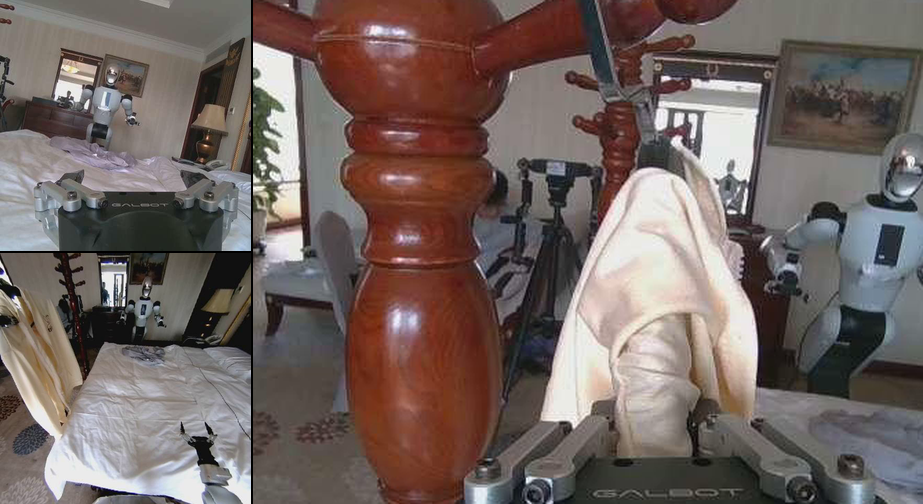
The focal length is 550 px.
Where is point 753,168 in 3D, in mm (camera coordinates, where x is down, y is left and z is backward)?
(-514, -1013, -3310)

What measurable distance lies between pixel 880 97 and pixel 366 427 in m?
3.534

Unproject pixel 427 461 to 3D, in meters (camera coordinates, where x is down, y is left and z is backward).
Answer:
(0.110, 0.084, -0.282)

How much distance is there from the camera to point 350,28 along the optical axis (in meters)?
0.241

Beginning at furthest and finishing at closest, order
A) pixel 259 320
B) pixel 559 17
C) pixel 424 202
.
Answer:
pixel 259 320
pixel 424 202
pixel 559 17

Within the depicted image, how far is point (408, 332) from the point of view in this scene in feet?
0.888

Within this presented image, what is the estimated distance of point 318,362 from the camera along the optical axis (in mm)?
3066

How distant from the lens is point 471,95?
262mm

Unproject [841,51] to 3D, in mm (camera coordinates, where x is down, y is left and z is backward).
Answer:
(-1163, -1474, -3136)

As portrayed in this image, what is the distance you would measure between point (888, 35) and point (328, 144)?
362.7 centimetres

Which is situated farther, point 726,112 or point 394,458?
point 726,112

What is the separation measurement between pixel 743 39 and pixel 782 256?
1846mm

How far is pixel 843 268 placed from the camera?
1.896 metres

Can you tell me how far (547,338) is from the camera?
338.5cm

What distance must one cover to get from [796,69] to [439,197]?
3376mm

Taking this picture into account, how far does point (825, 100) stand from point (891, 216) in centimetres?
167.9

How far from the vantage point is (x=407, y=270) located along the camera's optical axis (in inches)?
10.91

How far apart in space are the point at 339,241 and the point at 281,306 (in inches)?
45.65

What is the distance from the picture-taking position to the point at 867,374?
133.74 inches

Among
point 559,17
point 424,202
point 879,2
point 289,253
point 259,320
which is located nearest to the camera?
point 559,17

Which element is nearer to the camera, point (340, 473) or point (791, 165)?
point (340, 473)

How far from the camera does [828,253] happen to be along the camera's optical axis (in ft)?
11.098
